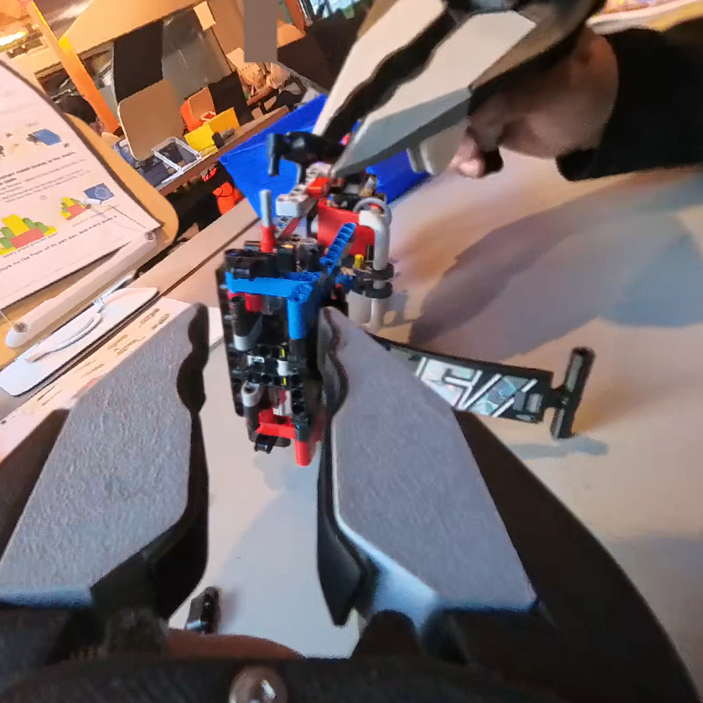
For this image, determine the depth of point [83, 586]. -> 5.9 cm.
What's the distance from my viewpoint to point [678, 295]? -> 25.8 cm.
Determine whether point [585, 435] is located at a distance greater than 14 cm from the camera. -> Yes.
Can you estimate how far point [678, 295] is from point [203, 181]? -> 217.6 cm.
